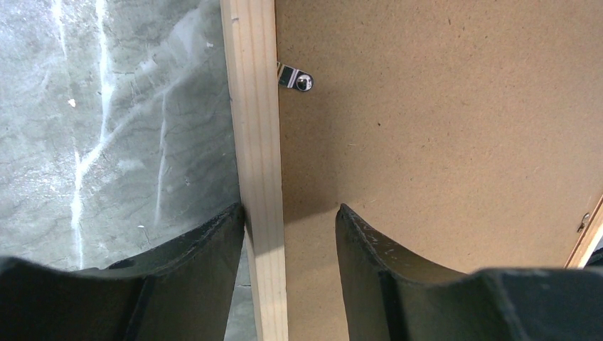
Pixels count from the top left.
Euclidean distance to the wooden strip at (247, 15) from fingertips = 8.5 centimetres.
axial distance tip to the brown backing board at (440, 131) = 4.2 centimetres.
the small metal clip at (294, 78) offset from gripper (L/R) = Right 0.3 centimetres.
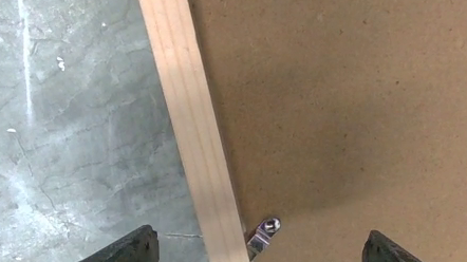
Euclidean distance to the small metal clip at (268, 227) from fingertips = 3.5 centimetres.
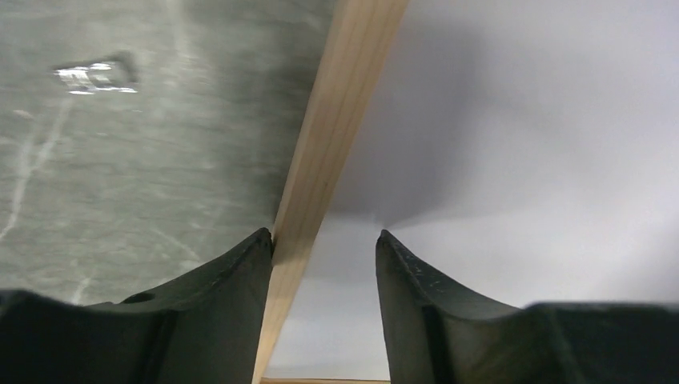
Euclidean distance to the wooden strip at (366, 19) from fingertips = 8.5 centimetres.
